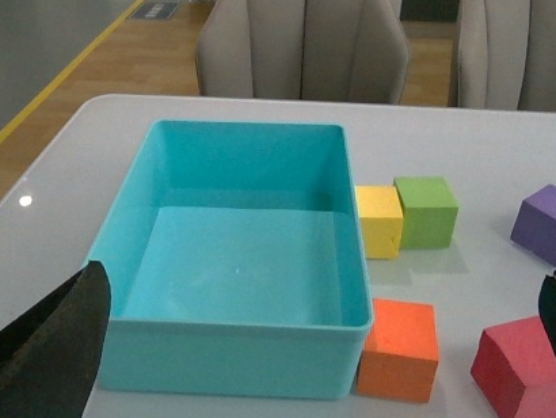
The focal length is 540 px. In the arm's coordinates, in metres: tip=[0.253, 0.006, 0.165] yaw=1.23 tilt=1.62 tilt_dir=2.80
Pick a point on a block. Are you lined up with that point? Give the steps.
Block: pixel (514, 367)
Spot straight below the gripper: below the picture
Offset right in the picture ≈ 0.186 m
Offset up in the picture ≈ 0.218 m
Picture right, in the arm's axes = (cos(yaw), sin(yaw)) = (cos(1.23), sin(1.23)) = (0.334, 0.942)
Picture up, in the arm's axes = (-sin(yaw), cos(yaw)) = (-0.942, 0.334)
Move = offset right × picture right + offset up × picture up = 0.186 × (0.334, 0.942) + 0.218 × (-0.942, 0.334) = (-0.143, 0.248) m
Target = tip + move = (0.253, 0.006) + (-0.143, 0.248) = (0.110, 0.254) m
Distance to move = √((-0.143)² + 0.248²) = 0.286 m
Lined up (within 0.02 m)? 0.286 ≥ 0.02, so no
